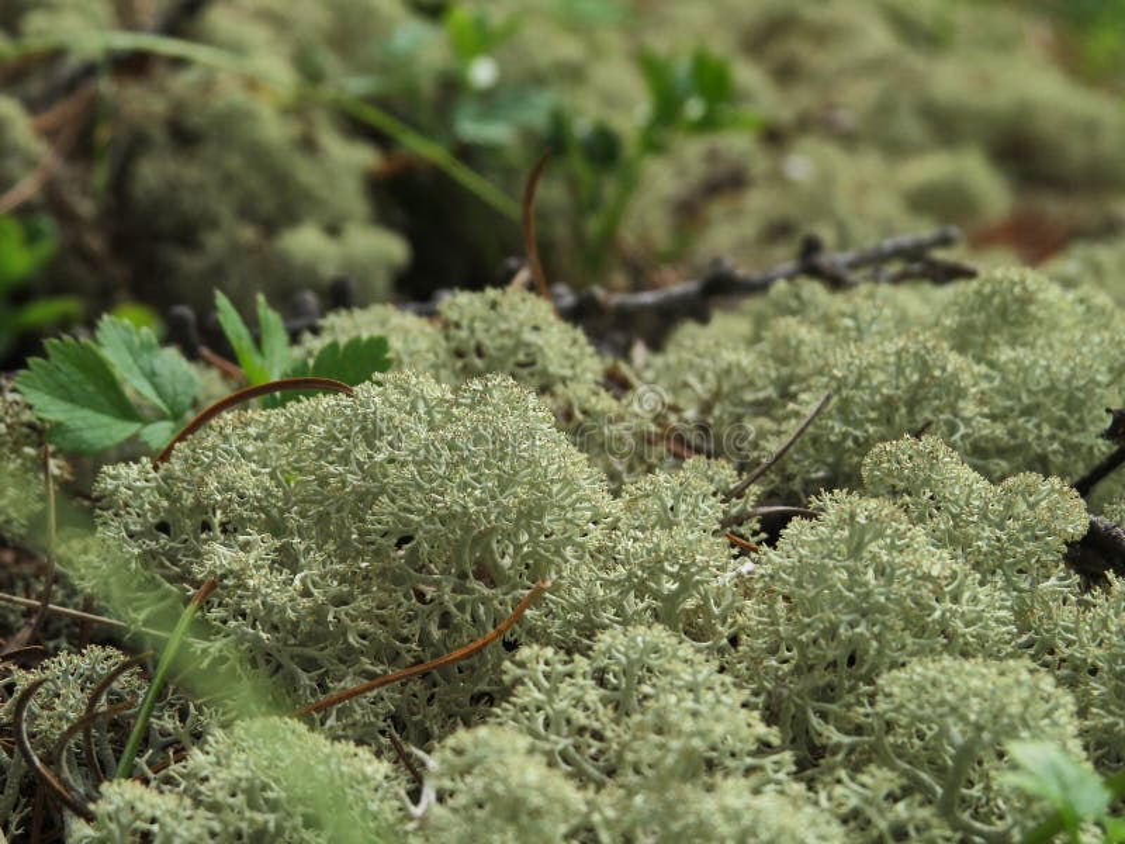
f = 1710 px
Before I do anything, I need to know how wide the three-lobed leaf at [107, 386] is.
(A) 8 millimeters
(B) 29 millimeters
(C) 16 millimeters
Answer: (B)
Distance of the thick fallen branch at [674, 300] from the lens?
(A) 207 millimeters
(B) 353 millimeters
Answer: (B)
